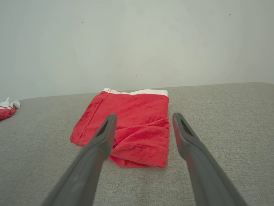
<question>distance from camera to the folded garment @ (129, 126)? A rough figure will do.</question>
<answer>23cm</answer>
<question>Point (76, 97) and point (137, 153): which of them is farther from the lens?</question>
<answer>point (76, 97)</answer>
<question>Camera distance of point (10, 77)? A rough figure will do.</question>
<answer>80cm</answer>
